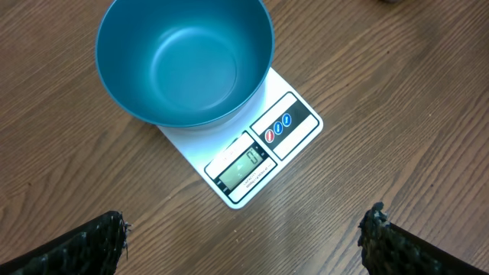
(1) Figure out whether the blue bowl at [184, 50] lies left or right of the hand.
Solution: Left
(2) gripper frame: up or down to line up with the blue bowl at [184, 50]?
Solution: Up
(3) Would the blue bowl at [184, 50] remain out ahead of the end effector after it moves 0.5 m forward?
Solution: No
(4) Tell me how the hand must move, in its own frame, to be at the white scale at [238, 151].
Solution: Left: 0.008 m, down: 0.070 m, forward: 0.183 m
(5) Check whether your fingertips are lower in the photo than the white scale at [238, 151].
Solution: Yes
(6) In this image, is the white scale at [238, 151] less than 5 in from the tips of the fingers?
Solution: No
